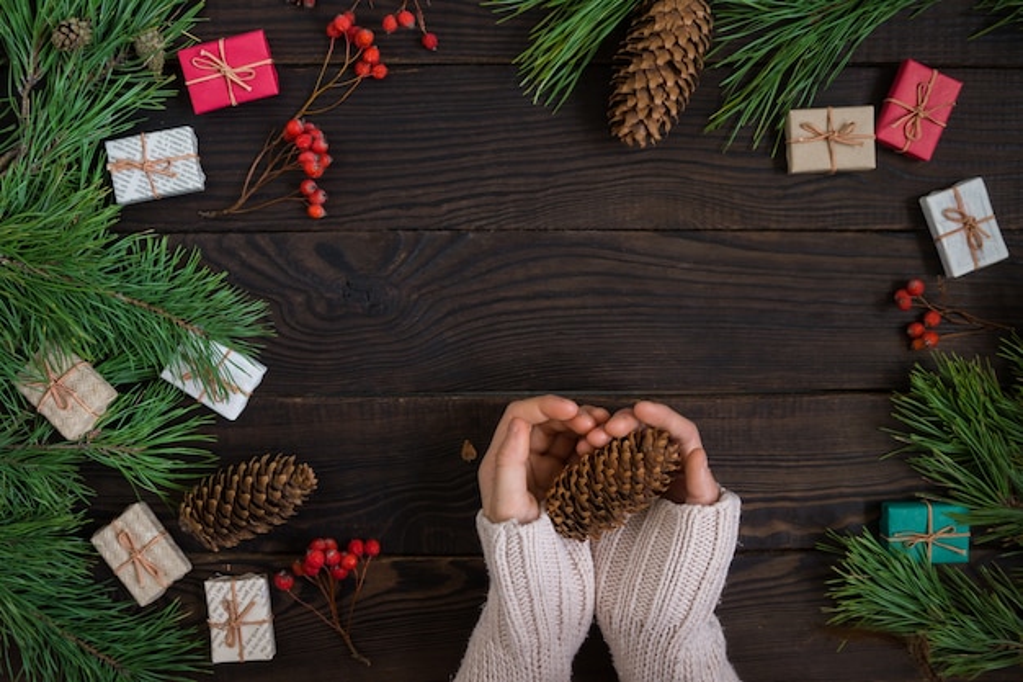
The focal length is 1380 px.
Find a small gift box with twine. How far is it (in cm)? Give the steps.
Position in the image: (141, 553)
Opposite edges: (116, 519), (165, 591)
Apparent size = sqrt((165 - 116)^2 + (591 - 519)^2) = 87 px
Physical size ≈ 7.1 cm
Distance from the camera = focal length * physical size / apparent size = 1380 * 7.1 / 87 = 112.6 cm
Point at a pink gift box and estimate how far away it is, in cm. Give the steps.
Position in the image: (917, 110)
Opposite edges: (901, 152), (933, 69)
Apparent size = sqrt((933 - 901)^2 + (152 - 69)^2) = 89 px
Physical size ≈ 7.1 cm
Distance from the camera = focal length * physical size / apparent size = 1380 * 7.1 / 89 = 110.1 cm
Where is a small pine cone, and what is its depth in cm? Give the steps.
Position in the image: (245, 499)
Opposite edges: (182, 527), (312, 471)
Apparent size = sqrt((312 - 182)^2 + (527 - 471)^2) = 142 px
Physical size ≈ 11.2 cm
Distance from the camera = focal length * physical size / apparent size = 1380 * 11.2 / 142 = 108.8 cm
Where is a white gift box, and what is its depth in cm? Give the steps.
Position in the image: (231, 378)
Opposite edges: (160, 376), (262, 380)
Apparent size = sqrt((262 - 160)^2 + (380 - 376)^2) = 102 px
Physical size ≈ 8.2 cm
Distance from the camera = focal length * physical size / apparent size = 1380 * 8.2 / 102 = 110.9 cm
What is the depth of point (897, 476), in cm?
113.5
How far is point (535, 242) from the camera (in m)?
1.121
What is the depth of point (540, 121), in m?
1.112
